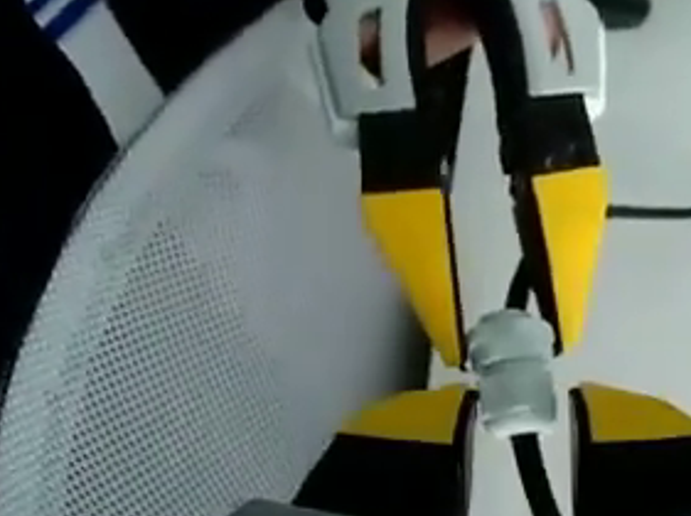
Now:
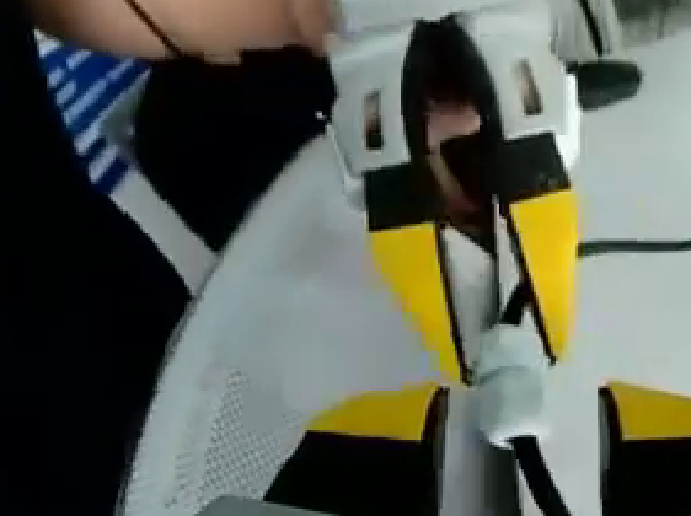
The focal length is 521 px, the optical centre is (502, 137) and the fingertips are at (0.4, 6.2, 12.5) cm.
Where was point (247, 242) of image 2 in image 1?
[195, 95]
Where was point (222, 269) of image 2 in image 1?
[162, 120]
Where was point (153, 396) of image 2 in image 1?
[62, 257]
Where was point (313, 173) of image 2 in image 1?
[276, 38]
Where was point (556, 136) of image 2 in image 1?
[587, 98]
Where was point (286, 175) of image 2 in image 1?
[248, 34]
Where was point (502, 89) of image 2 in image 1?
[527, 30]
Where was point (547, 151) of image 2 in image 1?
[576, 116]
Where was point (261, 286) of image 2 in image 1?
[199, 154]
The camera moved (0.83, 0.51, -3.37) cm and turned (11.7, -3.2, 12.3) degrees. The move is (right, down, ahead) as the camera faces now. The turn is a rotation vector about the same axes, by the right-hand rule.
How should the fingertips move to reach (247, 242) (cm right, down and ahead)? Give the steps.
Match in image 1: (195, 95)
Lens distortion: too large to triangulate
Depth by eye ≈ 26.8 cm
Right of the camera ≈ -14.6 cm
Down from the camera ≈ 6.0 cm
Offset = (right, down, depth) − fingertips = (-14.6, 6.0, 26.8) − (0.4, 6.2, 12.5) = (-15.0, -0.2, 14.3) cm
Between the fingers? no
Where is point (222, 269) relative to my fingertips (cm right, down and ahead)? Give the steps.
Match in image 1: (162, 120)
Lens distortion: too large to triangulate
Depth by eye ≈ 24.9 cm
Right of the camera ≈ -15.3 cm
Down from the camera ≈ 7.2 cm
Offset = (right, down, depth) − fingertips = (-15.3, 7.2, 24.9) − (0.4, 6.2, 12.5) = (-15.7, 1.0, 12.4) cm
Between the fingers? no
